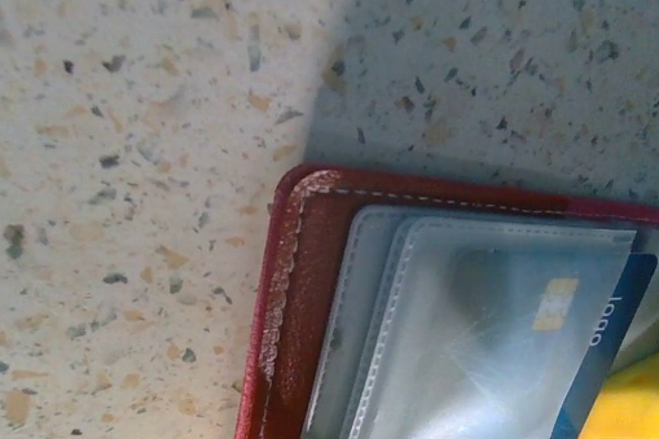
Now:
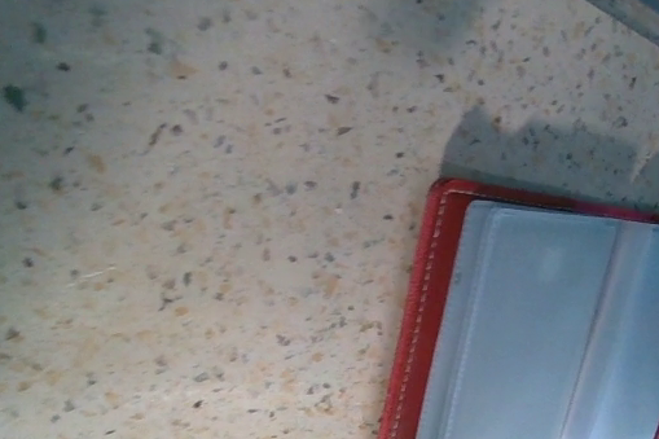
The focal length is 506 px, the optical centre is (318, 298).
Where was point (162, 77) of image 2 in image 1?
out of view
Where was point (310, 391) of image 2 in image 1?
out of view
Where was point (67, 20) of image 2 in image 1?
out of view
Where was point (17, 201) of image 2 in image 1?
out of view
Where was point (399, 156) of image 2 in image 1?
[109, 160]
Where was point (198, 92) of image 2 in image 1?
out of view
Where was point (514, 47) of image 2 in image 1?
out of view
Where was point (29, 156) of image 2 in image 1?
out of view
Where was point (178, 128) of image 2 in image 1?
out of view
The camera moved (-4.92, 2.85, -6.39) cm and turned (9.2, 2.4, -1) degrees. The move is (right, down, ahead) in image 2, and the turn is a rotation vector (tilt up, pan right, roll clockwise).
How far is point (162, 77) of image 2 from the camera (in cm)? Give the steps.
Match in image 1: out of view, so can't triangulate
Estimated depth: about 9.8 cm
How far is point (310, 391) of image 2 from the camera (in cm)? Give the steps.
Match in image 1: out of view, so can't triangulate
Estimated depth: about 13.7 cm
